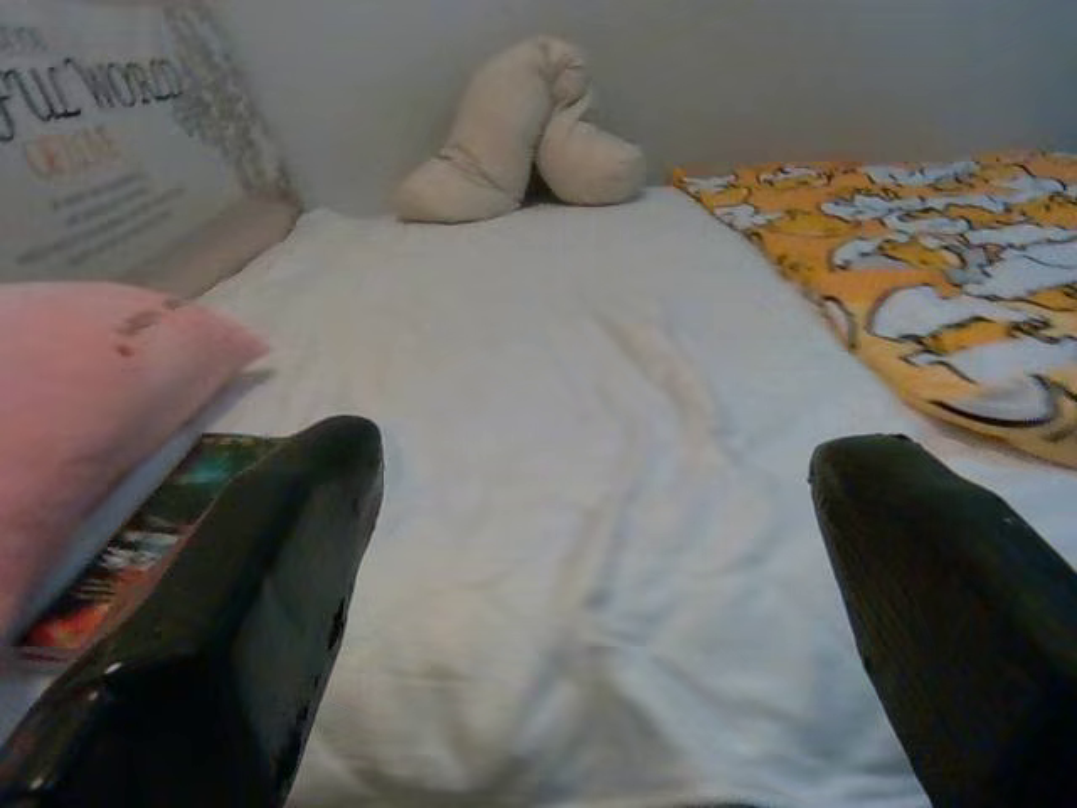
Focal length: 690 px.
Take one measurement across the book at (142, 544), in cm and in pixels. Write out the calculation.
Real size ≈ 20.5 cm
Edge pixels: (33, 662), (244, 435)
Size in the image = √((244 - 33)² + (662 - 435)²) = 310 px
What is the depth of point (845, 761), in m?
0.335
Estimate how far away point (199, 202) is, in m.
1.103
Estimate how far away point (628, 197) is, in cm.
129.3
